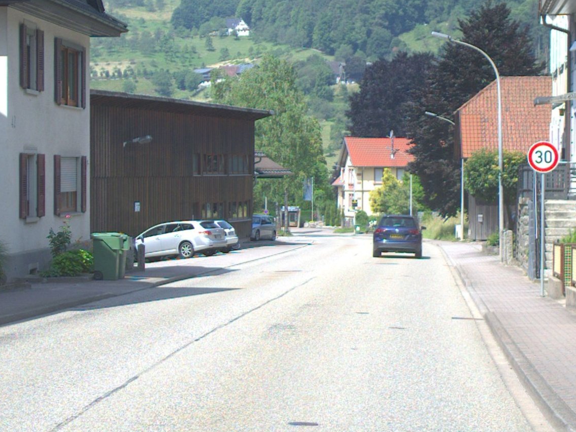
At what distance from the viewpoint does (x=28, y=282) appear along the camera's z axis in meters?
34.1

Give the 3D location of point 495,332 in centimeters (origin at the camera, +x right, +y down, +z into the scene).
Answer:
(293, 163, 2475)

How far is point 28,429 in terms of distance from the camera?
487 inches

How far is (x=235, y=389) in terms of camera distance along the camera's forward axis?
1551 cm

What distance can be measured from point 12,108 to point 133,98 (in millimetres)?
34347

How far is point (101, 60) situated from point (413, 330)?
24.4 metres

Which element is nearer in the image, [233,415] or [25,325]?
[233,415]

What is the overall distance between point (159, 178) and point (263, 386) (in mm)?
62905

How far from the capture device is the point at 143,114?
7615 centimetres

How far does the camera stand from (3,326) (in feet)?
81.0

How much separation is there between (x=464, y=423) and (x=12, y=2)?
26.7m

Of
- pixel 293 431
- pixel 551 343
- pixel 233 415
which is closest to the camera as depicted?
pixel 293 431

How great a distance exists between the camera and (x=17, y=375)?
54.4ft

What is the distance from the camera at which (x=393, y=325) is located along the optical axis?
2545 cm

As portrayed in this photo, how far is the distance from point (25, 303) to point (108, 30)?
747 inches

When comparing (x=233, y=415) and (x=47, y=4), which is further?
(x=47, y=4)

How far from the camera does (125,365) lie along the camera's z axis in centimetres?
1769

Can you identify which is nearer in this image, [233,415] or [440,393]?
[233,415]

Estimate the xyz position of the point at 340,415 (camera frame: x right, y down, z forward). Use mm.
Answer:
(409, 1554, 13662)

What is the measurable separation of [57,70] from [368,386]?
26.9 metres

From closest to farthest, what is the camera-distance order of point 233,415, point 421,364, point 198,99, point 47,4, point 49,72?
1. point 233,415
2. point 421,364
3. point 47,4
4. point 49,72
5. point 198,99

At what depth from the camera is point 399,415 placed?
13.8 metres

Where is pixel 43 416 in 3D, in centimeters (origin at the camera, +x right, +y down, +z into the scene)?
(-185, 151, 1312)
